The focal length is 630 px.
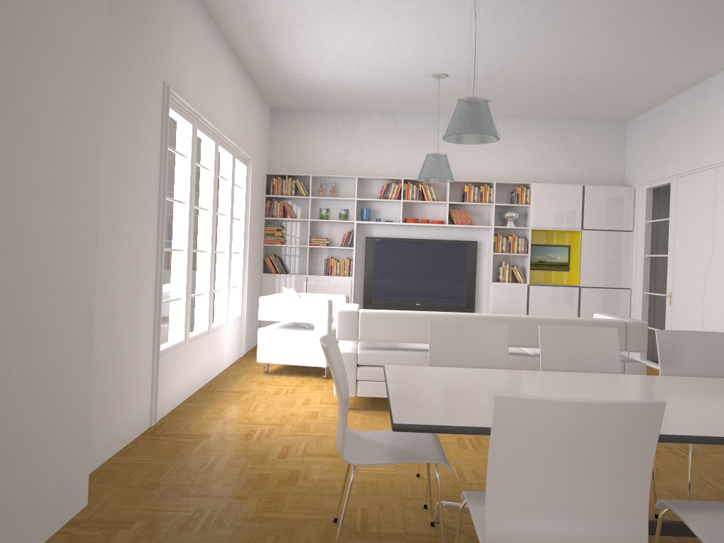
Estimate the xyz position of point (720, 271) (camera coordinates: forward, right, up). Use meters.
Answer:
(6.80, 3.89, -0.14)

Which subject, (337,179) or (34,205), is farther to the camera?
(337,179)

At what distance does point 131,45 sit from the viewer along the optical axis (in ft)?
12.9

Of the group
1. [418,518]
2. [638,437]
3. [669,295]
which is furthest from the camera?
[669,295]

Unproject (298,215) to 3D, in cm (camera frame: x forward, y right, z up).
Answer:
(940, -96, 65)

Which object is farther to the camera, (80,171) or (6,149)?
(80,171)

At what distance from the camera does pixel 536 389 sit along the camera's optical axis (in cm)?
286

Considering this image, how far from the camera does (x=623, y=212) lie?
9.05 meters

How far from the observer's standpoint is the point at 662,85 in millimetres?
7500

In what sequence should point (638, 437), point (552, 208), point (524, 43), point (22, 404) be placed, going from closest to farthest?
point (638, 437) → point (22, 404) → point (524, 43) → point (552, 208)

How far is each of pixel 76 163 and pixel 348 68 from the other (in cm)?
493

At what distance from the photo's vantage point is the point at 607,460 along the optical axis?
177 centimetres

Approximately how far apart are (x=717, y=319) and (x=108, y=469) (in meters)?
6.23

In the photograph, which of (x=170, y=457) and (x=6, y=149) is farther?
(x=170, y=457)

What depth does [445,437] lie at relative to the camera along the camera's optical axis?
4.60 metres

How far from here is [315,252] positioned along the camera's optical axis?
9396 mm

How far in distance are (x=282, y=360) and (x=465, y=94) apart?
4.23 m

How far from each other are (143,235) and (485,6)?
3436 millimetres

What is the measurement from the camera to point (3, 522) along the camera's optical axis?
2.40m

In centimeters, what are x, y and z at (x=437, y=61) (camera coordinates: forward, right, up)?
(695, 83, 218)

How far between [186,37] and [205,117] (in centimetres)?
79

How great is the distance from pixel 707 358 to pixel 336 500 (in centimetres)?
234

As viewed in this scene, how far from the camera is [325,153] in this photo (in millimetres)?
9486
